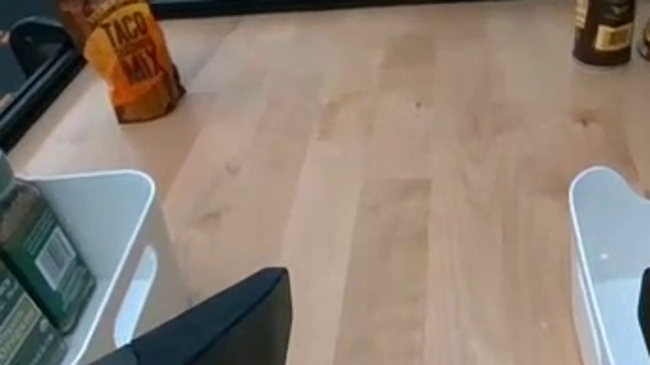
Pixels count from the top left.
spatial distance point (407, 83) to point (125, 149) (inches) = 9.3
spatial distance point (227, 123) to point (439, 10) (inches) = 9.9
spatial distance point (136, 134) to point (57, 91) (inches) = 5.2
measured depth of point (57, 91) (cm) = 60.7
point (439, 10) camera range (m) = 0.612
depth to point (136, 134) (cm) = 52.8
